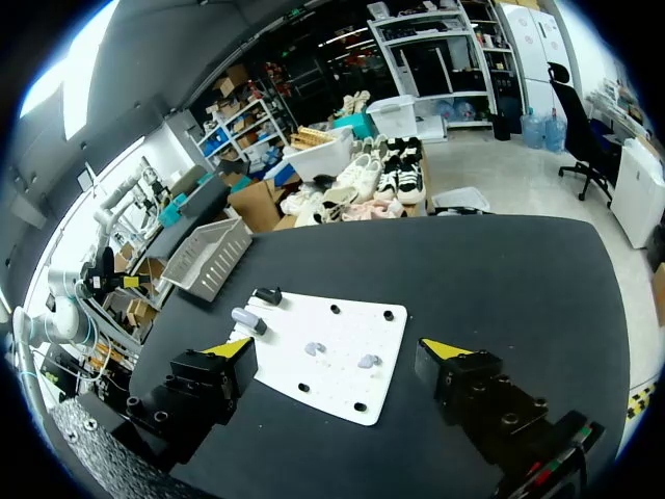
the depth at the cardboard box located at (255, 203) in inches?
63.2 inches.

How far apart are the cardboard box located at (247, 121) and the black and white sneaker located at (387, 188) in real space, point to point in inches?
135.0 inches.

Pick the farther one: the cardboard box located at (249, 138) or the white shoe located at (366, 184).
The cardboard box.

